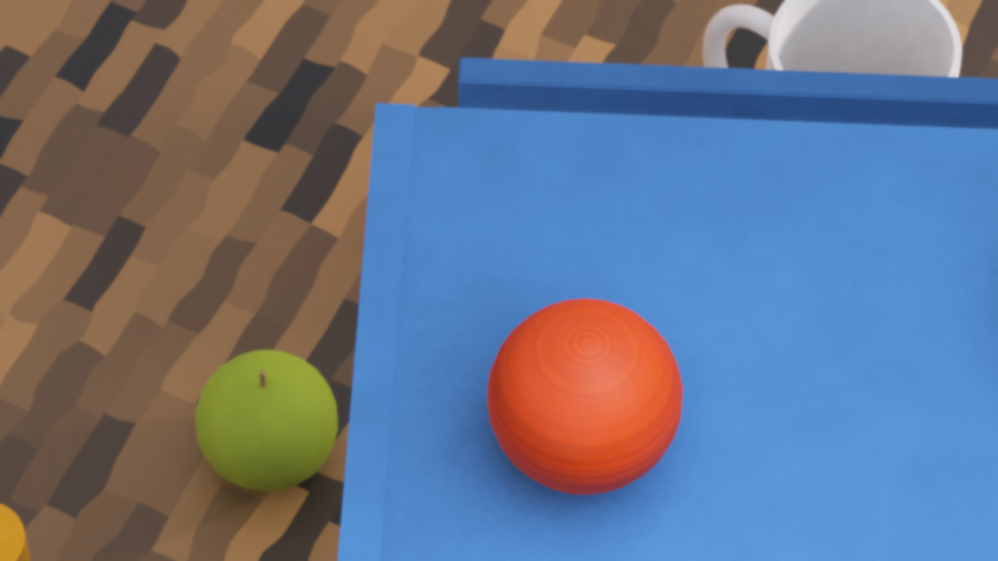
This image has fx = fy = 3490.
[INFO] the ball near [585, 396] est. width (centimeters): 5.6
